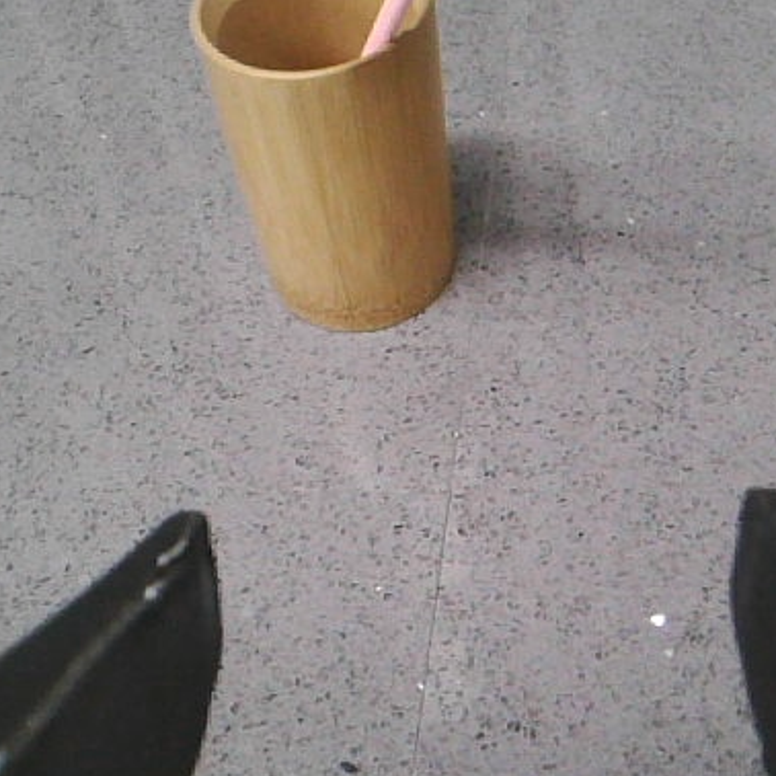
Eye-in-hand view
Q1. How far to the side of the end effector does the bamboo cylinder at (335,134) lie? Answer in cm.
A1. left by 5 cm

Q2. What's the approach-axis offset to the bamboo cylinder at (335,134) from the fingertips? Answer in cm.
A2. approximately 22 cm

